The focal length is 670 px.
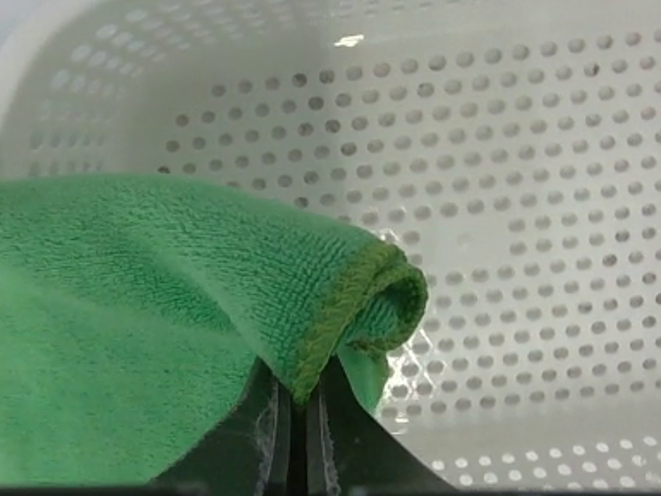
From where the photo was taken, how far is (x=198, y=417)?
0.537 ft

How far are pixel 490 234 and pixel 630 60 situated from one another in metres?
0.095

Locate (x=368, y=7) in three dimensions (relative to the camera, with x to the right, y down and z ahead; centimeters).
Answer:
(1.5, -9.6, 27.2)

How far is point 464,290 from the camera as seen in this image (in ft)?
1.040

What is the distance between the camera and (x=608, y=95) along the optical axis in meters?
0.298

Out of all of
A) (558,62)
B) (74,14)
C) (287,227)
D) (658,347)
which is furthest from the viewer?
(658,347)

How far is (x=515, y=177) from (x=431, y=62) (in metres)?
0.064

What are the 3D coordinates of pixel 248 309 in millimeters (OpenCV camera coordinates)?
(-17, 12, 134)

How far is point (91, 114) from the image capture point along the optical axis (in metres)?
0.265

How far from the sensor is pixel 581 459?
13.14 inches

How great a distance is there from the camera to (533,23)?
0.949 ft

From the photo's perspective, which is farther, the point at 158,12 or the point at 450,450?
the point at 450,450

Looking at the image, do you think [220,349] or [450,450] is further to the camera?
[450,450]

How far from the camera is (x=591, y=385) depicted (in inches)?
12.89

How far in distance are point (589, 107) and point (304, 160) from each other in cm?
12.8

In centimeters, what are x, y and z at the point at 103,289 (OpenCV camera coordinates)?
(-5.6, 1.0, 16.4)

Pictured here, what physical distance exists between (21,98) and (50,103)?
1.6 cm

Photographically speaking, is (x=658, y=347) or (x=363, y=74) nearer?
(x=363, y=74)

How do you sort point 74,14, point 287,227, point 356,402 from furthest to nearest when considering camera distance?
1. point 74,14
2. point 287,227
3. point 356,402

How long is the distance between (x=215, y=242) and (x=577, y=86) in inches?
8.43

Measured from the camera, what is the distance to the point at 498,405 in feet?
1.080

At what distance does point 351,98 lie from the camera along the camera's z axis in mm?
298

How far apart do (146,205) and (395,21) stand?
0.557 feet
